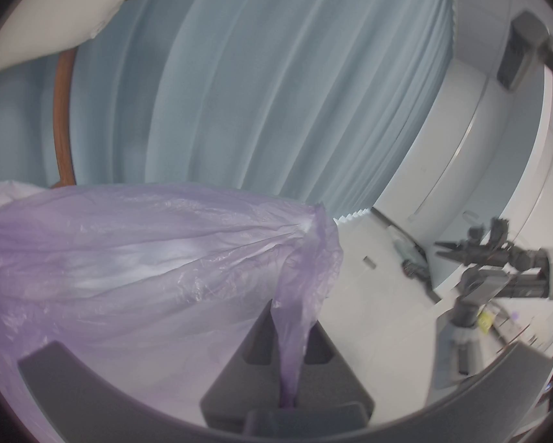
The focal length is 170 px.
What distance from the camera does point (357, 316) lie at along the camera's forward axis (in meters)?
0.732

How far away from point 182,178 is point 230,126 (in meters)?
0.175

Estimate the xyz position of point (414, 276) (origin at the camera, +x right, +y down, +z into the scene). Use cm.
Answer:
(128.0, 53.0, 124.0)

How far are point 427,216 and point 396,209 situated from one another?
0.461 m

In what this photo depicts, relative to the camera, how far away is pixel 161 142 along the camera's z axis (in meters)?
0.257

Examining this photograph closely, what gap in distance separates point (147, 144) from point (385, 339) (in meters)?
1.166

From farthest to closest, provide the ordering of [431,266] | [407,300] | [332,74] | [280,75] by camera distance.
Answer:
[431,266]
[407,300]
[332,74]
[280,75]

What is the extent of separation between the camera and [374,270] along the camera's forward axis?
111.4cm

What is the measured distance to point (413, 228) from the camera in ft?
6.342

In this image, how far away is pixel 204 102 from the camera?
300 millimetres

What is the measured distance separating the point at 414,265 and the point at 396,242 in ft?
1.441

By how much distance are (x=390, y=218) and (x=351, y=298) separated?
1.805m

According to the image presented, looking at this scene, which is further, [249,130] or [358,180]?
[358,180]

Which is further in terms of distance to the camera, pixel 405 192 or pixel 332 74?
pixel 405 192

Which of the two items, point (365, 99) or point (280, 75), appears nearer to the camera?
point (280, 75)

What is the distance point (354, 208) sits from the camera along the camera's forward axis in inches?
61.72

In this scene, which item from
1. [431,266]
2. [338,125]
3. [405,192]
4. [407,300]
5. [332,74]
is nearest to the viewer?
[332,74]

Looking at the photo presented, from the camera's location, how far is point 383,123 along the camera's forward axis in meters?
0.788

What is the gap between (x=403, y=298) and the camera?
0.969 m

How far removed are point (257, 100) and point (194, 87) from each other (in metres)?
0.130

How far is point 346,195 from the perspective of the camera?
1152 millimetres

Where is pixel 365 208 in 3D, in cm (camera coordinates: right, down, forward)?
(112.1, -15.6, 193.5)

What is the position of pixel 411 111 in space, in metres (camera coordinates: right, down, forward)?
(1.107, -0.892, 0.952)
